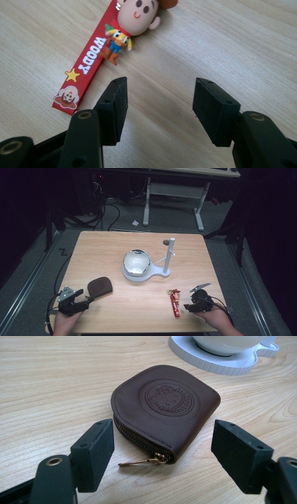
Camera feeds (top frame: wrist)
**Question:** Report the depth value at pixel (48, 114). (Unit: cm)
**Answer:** Maybe 13.0 cm.

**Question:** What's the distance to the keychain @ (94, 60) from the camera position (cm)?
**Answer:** The keychain @ (94, 60) sits about 12.1 cm away.

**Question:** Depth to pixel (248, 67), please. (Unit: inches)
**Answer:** It's roughly 4.9 in from the lens.

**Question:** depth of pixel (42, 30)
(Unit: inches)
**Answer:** Roughly 5.4 in.

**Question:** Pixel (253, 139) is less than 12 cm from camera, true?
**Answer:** yes

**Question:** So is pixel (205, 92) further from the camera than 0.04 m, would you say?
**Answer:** yes

